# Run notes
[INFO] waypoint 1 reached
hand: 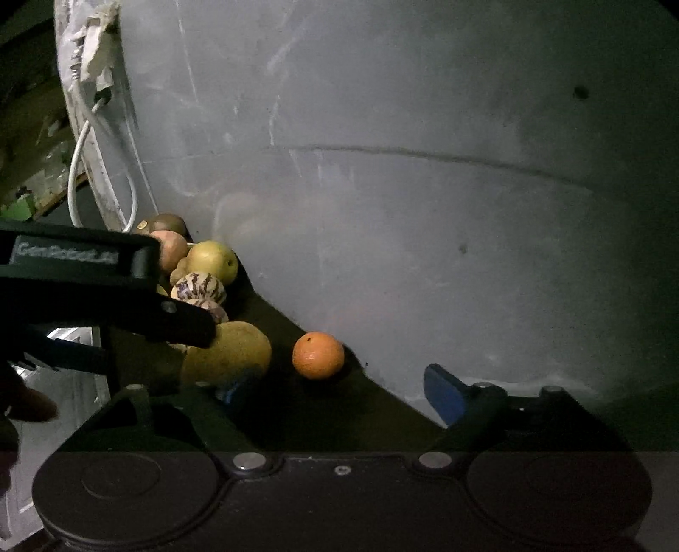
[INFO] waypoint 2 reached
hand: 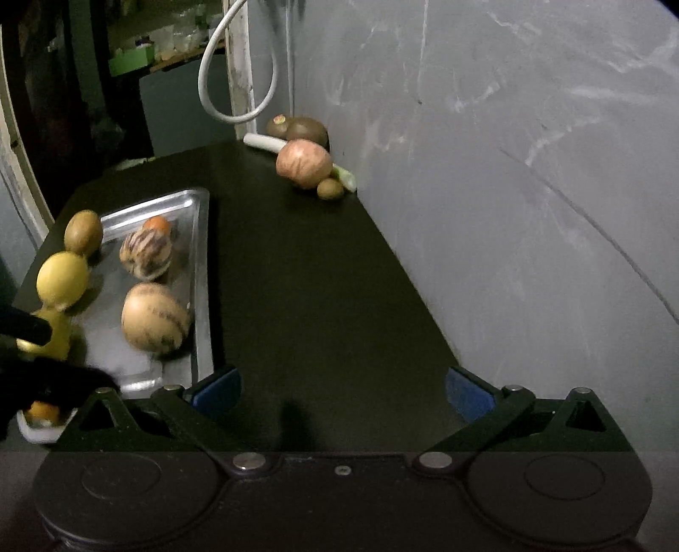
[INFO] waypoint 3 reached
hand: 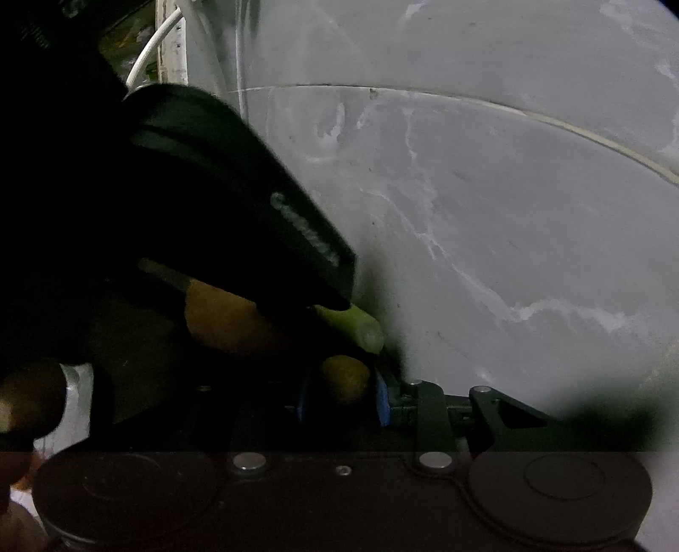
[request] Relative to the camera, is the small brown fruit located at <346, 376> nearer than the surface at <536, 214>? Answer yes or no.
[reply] No
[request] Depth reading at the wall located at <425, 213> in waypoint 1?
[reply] 11.0 cm.
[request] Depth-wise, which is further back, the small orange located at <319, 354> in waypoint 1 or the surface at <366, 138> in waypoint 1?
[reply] Looks like the small orange located at <319, 354> in waypoint 1.
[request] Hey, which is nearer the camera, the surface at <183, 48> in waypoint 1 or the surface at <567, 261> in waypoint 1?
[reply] The nearer one is the surface at <567, 261> in waypoint 1.
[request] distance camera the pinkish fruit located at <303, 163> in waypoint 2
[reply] It's 32.5 cm away.
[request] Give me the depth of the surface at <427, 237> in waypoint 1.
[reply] Around 11.5 cm.
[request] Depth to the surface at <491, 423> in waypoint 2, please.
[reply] 6.9 cm or so.
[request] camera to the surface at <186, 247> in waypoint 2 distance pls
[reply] I'd say 29.6 cm.
